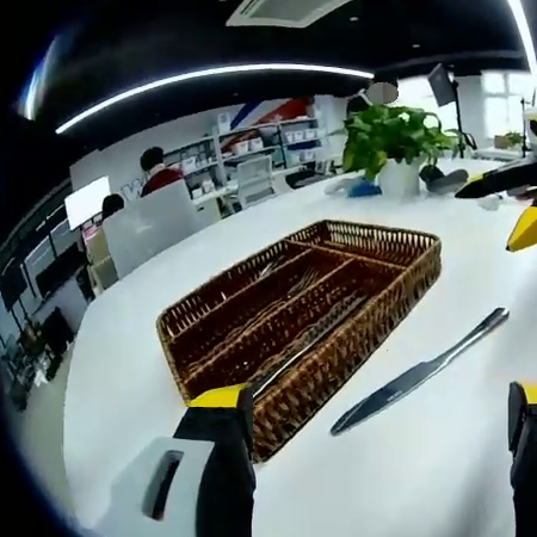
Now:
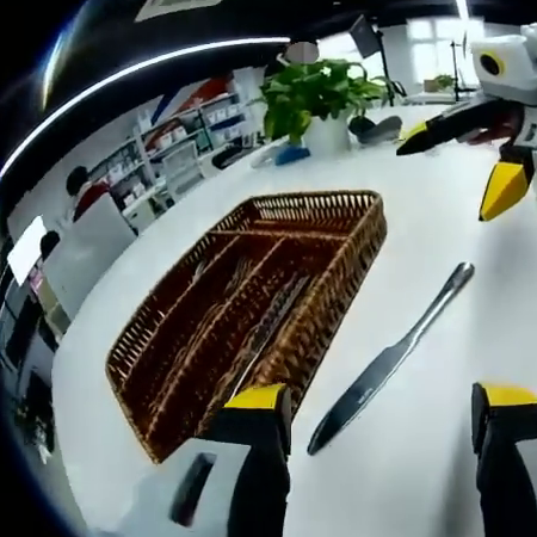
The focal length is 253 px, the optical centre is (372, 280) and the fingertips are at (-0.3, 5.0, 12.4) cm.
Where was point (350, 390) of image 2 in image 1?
[383, 389]
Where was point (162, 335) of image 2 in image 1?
[220, 313]
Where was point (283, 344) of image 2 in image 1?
[333, 342]
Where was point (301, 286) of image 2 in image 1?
[358, 303]
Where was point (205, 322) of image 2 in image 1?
[266, 312]
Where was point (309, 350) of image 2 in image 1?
[357, 350]
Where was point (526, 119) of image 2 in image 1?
out of view
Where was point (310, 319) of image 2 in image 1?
[365, 323]
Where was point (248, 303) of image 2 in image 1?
[312, 304]
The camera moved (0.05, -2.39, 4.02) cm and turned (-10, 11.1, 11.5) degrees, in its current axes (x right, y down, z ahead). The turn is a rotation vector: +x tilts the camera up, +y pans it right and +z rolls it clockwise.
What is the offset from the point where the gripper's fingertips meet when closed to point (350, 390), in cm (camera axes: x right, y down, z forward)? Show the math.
In image 1: (383, 389)
Lens distortion: small
Corrected for the turn = (383, 389) rotated by (10, -11.1, -11.5) degrees = (351, 341)
Parallax in y = 341 - 390 = -49 px
Pixels from centre = 341 - 280 = 61 px
Depth = (focal length * move down - pixels from centre * move ahead) / parallax = (253 * (-2.39) - 61 * 4.02) / (-49) = (-604.67 - 245.22) / (-49) = -849.89 / (-49) = 17.3 cm
Right of the camera ~ -1.6 cm
Down from the camera ~ 8.1 cm
From the fingertips = (right, down, depth) - fingertips = (-1.6, 8.1, 17.3) - (-0.3, 5.0, 12.4) = (-1.3, 3.1, 4.9) cm
If I closed now, would that point be between the fingertips? no
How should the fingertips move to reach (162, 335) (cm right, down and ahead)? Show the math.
In image 1: (220, 313)
Lens distortion: too large to triangulate
Estimated depth ~ 19.6 cm
Right of the camera ~ -22.6 cm
Down from the camera ~ 5.9 cm
From the fingertips = (right, down, depth) - fingertips = (-22.6, 5.9, 19.6) - (-0.3, 5.0, 12.4) = (-22.3, 0.9, 7.2) cm
If I closed now, would that point be between the fingertips? no
